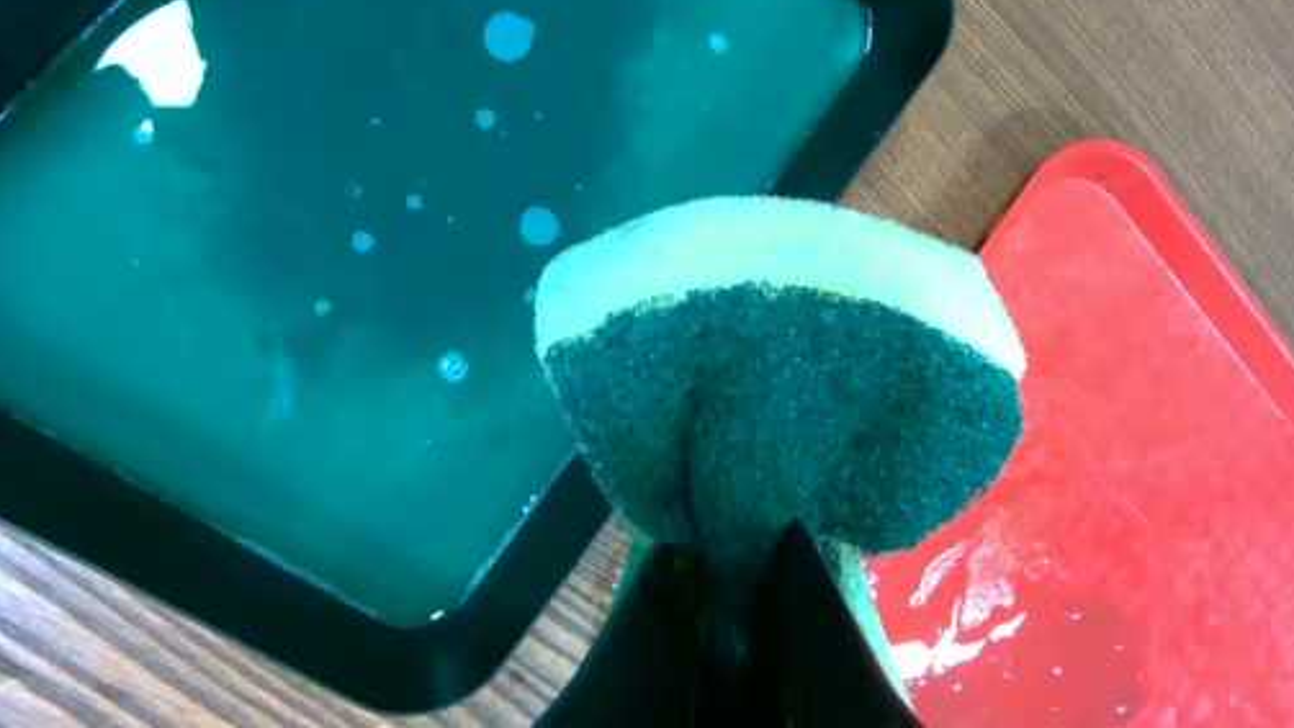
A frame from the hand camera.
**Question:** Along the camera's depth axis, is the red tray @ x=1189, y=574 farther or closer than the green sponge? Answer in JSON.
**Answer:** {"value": "farther"}

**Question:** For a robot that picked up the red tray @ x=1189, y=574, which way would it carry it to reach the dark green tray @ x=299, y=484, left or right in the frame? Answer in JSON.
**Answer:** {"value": "left"}

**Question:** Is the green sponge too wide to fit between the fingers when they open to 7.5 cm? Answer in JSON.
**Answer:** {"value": false}

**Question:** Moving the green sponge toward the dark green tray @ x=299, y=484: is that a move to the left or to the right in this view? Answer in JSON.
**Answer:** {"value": "left"}

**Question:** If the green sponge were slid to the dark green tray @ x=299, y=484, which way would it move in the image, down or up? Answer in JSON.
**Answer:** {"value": "down"}

